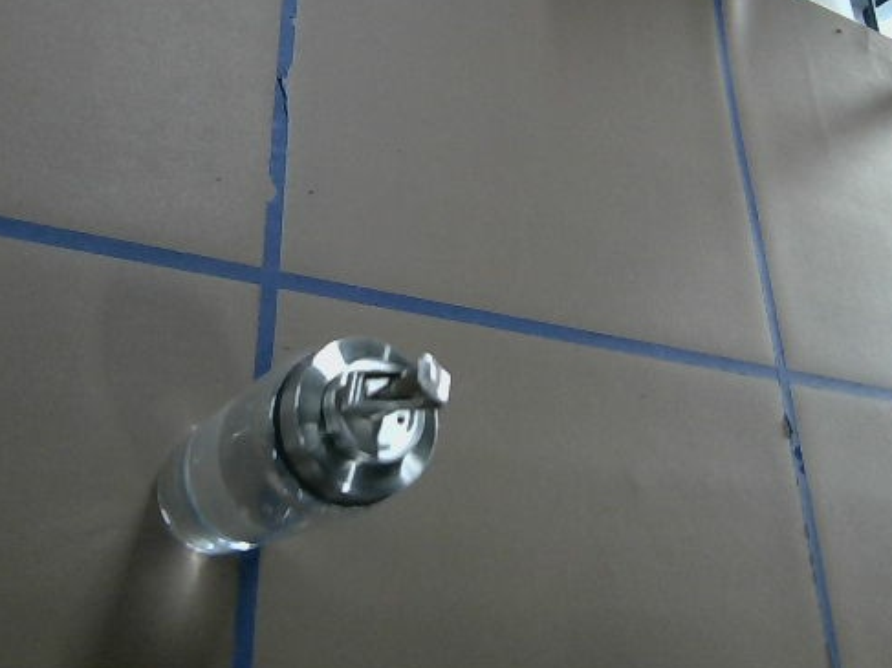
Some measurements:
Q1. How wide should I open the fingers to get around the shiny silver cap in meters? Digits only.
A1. 0.052

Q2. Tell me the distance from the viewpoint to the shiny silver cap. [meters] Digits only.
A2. 0.258

